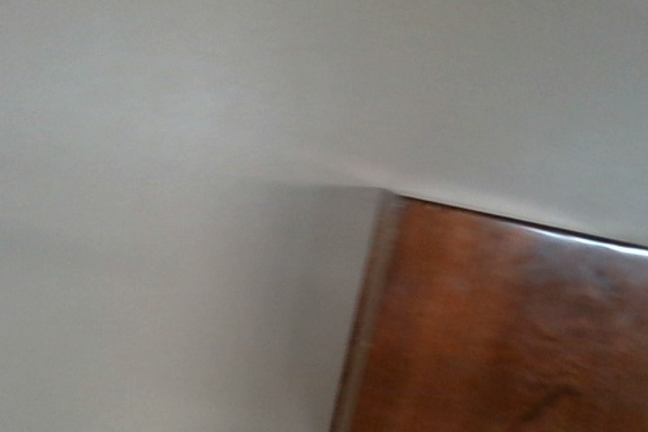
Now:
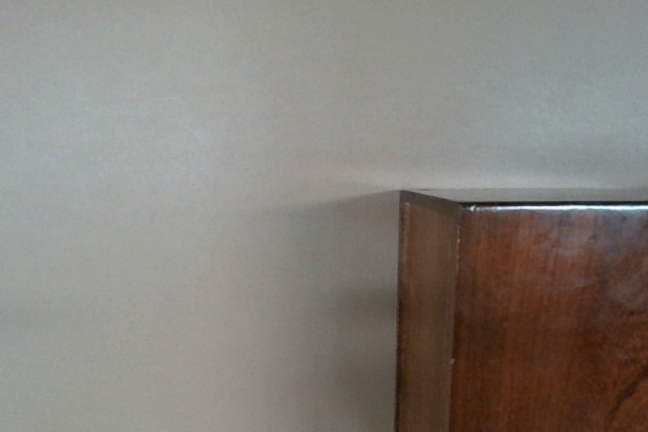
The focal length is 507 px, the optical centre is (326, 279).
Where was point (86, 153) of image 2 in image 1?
[101, 93]
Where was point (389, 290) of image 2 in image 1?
[353, 282]
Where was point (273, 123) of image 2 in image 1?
[276, 100]
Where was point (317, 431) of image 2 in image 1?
[259, 401]
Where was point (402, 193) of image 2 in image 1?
[380, 191]
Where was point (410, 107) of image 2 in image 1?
[408, 112]
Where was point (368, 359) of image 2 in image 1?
[321, 343]
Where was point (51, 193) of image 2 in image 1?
[63, 124]
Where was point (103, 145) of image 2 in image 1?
[118, 89]
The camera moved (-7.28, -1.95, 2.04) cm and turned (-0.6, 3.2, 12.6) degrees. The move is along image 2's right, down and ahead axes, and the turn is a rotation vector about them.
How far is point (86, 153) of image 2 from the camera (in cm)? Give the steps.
Same point in image 1: (101, 93)
Lens distortion: small
Corrected for the turn = (101, 93) rotated by (0.6, -3.2, -12.6) degrees = (28, 140)
Parallax in x = 28 - 86 = -58 px
Pixels from centre = 28 - 326 = -298 px
Depth = (focal length · move right - pixels from centre · move ahead) / parallax = (507 · (-7.28) - (-298) · 2.04) / (-58) = (-3690.96 - (-607.92)) / (-58) = -3083.04 / (-58) = 53.2 cm
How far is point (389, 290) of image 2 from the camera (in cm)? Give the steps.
Same point in image 1: (353, 282)
Lens distortion: small
Corrected for the turn = (353, 282) rotated by (0.6, -3.2, -12.6) degrees = (324, 274)
Parallax in x = 324 - 389 = -65 px
Pixels from centre = 324 - 326 = -2 px
Depth = (focal length · move right - pixels from centre · move ahead) / parallax = (507 · (-7.28) - (-2) · 2.04) / (-65) = (-3690.96 - (-4.08)) / (-65) = -3686.88 / (-65) = 56.7 cm
